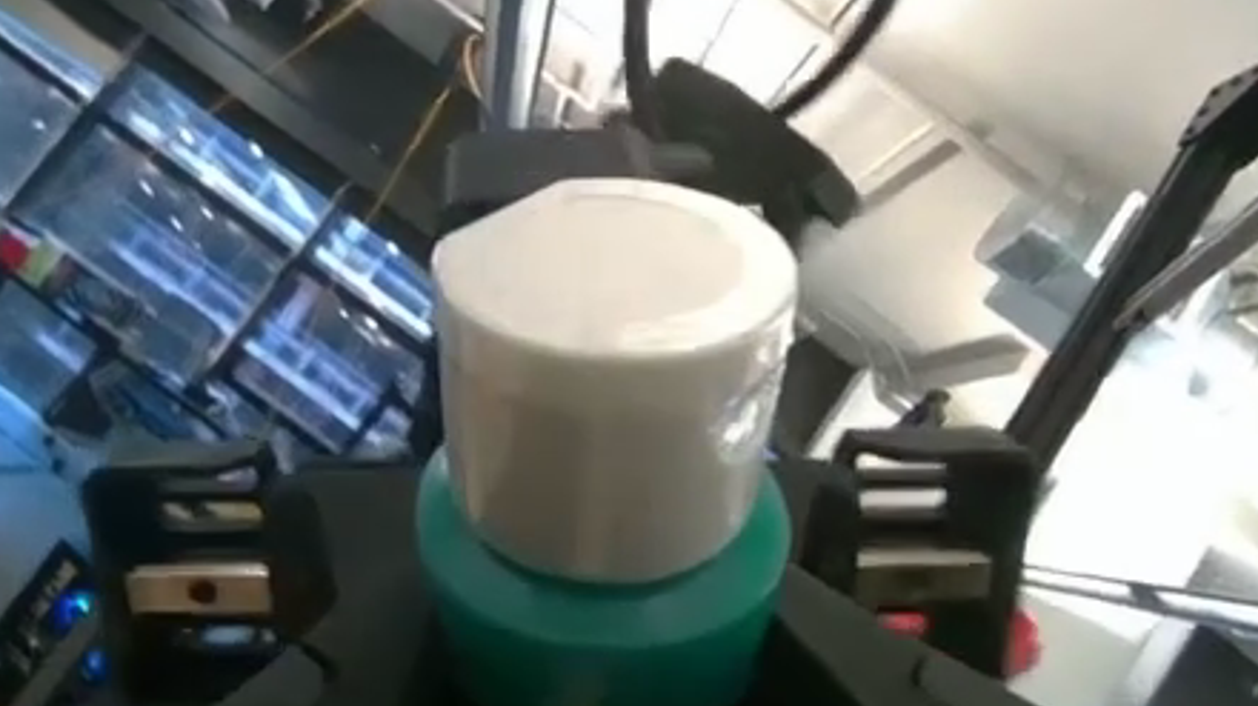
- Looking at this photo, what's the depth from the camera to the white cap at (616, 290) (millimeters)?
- I'd estimate 70 millimeters.
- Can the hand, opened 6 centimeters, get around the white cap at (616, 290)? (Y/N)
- Y
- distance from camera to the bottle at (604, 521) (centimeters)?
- The depth is 7 centimeters.
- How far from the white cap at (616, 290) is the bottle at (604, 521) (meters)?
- Best guess: 0.02 meters.
